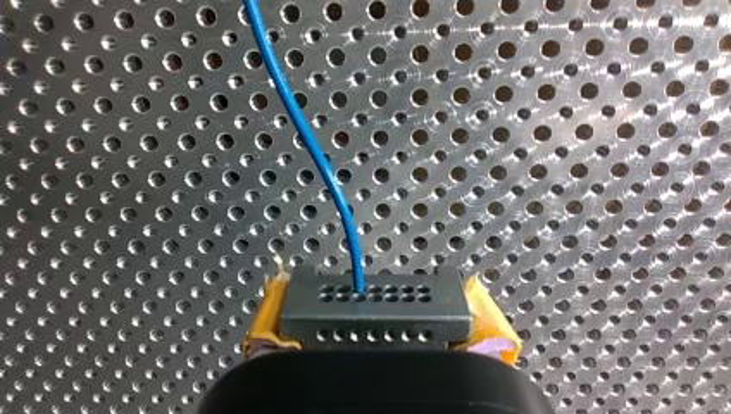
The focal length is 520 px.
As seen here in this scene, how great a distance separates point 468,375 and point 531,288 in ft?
0.728

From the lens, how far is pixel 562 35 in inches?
9.48

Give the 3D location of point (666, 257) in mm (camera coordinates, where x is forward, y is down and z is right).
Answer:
(284, 20, 163)

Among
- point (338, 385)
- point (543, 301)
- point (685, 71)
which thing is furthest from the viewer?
point (543, 301)

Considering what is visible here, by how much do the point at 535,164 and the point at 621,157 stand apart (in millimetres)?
42

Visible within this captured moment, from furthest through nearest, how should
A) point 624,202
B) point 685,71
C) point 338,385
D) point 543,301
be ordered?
point 543,301 > point 624,202 > point 685,71 > point 338,385

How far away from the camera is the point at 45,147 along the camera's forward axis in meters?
0.279

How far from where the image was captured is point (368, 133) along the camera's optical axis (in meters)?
0.264

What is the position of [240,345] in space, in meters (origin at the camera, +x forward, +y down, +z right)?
(0.327, 0.078, -0.080)

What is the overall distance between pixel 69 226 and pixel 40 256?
1.16 inches

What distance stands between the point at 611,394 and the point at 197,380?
10.19 inches

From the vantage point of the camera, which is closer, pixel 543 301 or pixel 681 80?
pixel 681 80

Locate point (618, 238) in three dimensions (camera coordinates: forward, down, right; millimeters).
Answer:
(279, 9, 134)

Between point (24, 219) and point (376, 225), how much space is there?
0.200 metres

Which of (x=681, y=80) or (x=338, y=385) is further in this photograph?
(x=681, y=80)

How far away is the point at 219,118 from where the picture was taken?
265 millimetres

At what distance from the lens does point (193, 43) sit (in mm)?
254

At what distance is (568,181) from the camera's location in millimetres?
268

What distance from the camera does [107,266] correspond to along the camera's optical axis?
30.3cm

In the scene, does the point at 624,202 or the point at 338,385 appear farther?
the point at 624,202

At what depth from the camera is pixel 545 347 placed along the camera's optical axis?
1.015ft

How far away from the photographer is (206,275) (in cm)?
30.2

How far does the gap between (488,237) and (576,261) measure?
0.050 meters
